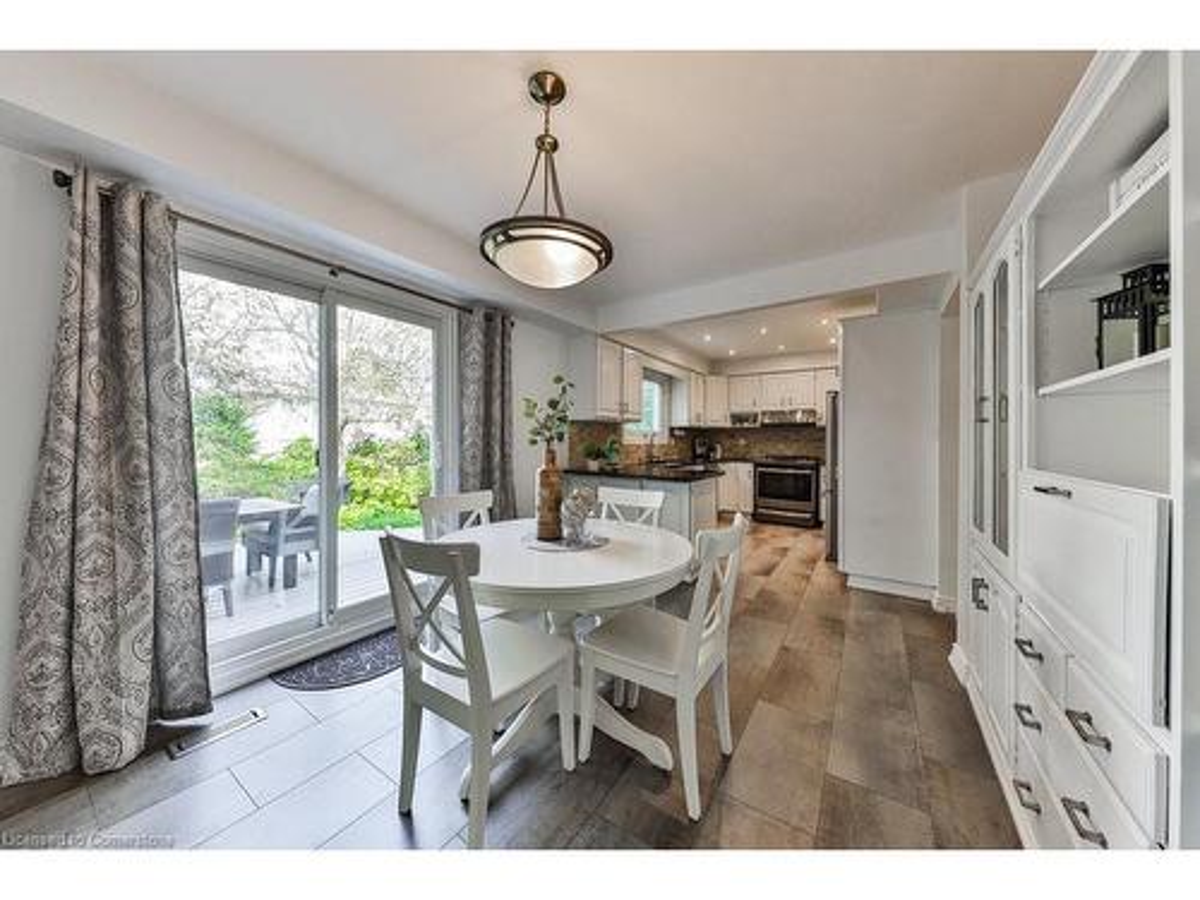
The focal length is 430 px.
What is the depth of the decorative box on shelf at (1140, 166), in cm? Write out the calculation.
Edges: (1108, 205), (1169, 147)
Physical size ≈ 19.0 cm
Size in pixels = √((1169 - 1108)² + (205 - 147)²) = 84 px
Depth = focal length · physical size / size in pixels = 430 · 19.0 / 84 = 97.3 cm
